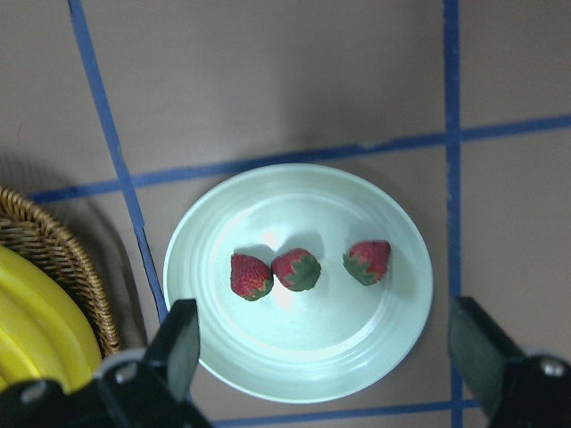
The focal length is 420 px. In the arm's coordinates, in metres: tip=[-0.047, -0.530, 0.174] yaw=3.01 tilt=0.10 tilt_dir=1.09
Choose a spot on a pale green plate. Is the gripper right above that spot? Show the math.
Pale green plate: pixel (314, 345)
Going straight down, the gripper lands at: (319, 206)
Gap right in the image ≈ -0.004 m
Gap up in the image ≈ -0.122 m
Image right, in the arm's axes = (cos(yaw), sin(yaw)) = (cos(3.01), sin(3.01)) = (-0.991, 0.131)
Image up, in the arm's axes = (-sin(yaw), cos(yaw)) = (-0.131, -0.991)
Move = gap right · image right + gap up · image up = -0.004 · (-0.991, 0.131) + (-0.122) · (-0.131, -0.991) = (0.020, 0.120) m
New position = tip + move = (-0.047, -0.530) + (0.020, 0.120) = (-0.027, -0.410) m
Length of the move = √(0.020² + 0.120²) = 0.122 m
Lined up (within 0.02 m)? 0.122 ≥ 0.02, so no
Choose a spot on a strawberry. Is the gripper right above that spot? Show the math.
Strawberry: pixel (366, 260)
Going straight down, the gripper lands at: (319, 206)
Gap right in the image ≈ 0.032 m
Gap up in the image ≈ -0.033 m
Image right, in the arm's axes = (cos(yaw), sin(yaw)) = (cos(3.01), sin(3.01)) = (-0.991, 0.131)
Image up, in the arm's axes = (-sin(yaw), cos(yaw)) = (-0.131, -0.991)
Move = gap right · image right + gap up · image up = 0.032 · (-0.991, 0.131) + (-0.033) · (-0.131, -0.991) = (-0.027, 0.037) m
New position = tip + move = (-0.047, -0.530) + (-0.027, 0.037) = (-0.074, -0.493) m
Length of the move = √((-0.027)² + 0.037²) = 0.046 m
Lined up (within 0.02 m)? 0.046 ≥ 0.02, so no
